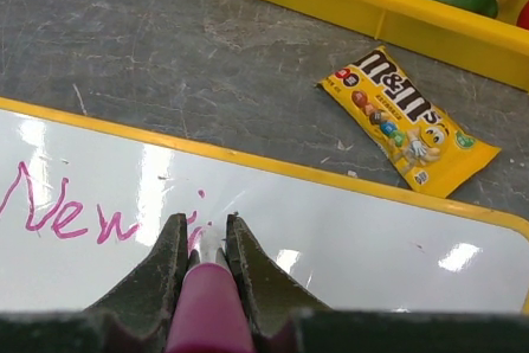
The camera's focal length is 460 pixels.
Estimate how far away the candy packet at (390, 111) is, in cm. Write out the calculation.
Real size: about 12.4 cm
Edges: (342, 69), (467, 178)
Size in the image = sqrt((467 - 342)^2 + (178 - 69)^2) = 166 px
Depth = focal length * real size / size in the image = 460 * 12.4 / 166 = 34.4 cm
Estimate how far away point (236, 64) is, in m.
0.41
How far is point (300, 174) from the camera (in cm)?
20.6
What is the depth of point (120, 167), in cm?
22.5
